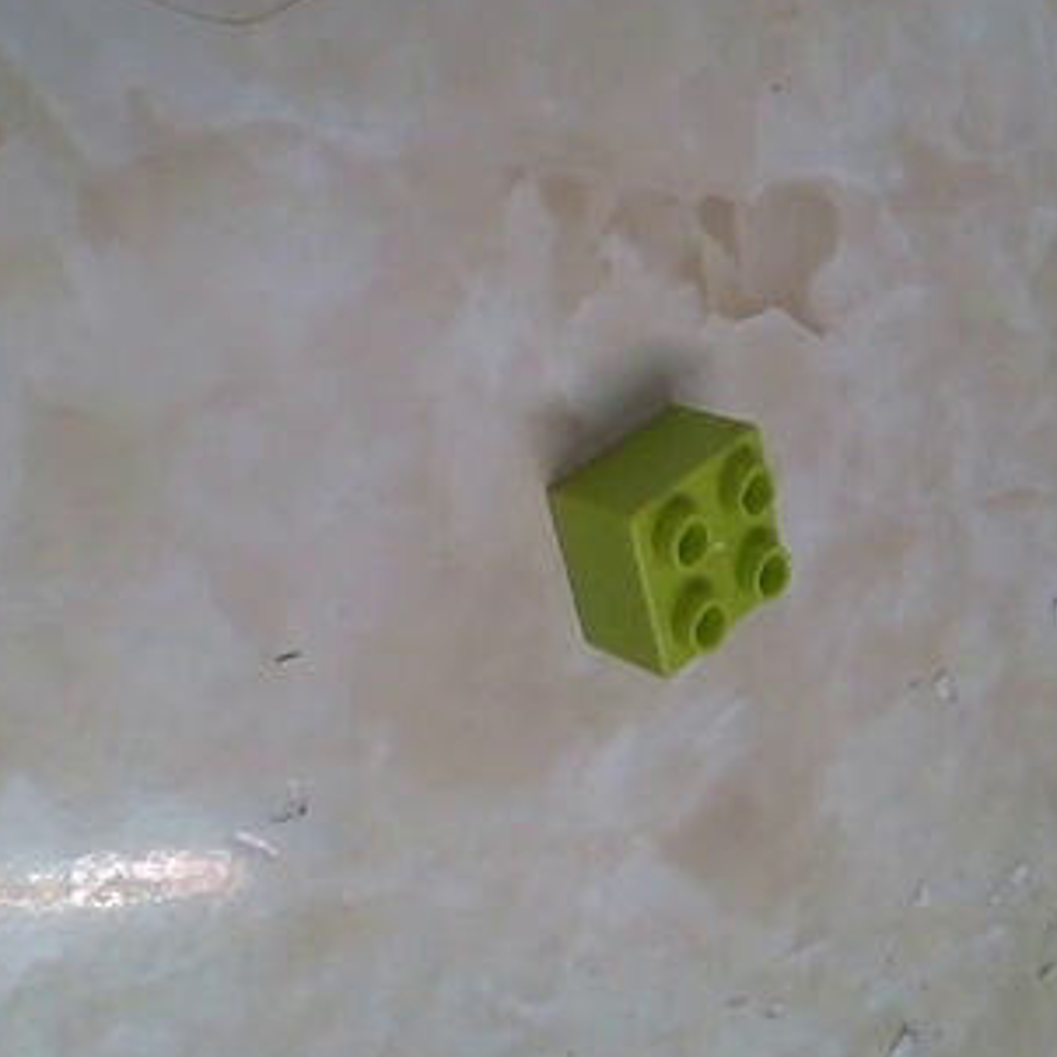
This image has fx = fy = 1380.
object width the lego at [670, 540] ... 3.4 centimetres
